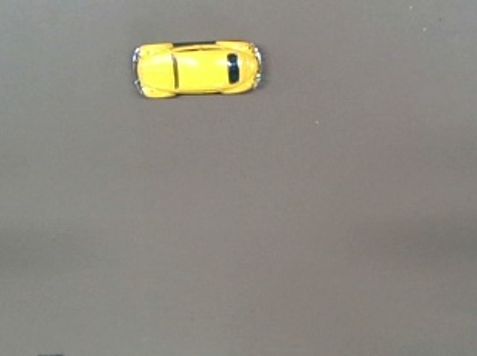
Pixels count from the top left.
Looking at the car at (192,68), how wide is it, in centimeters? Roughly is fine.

Around 5 centimeters across.

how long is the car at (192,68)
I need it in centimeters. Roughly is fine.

Best guess, 11 centimeters.

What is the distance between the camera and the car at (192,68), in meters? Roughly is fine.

It's roughly 0.51 meters from the lens.

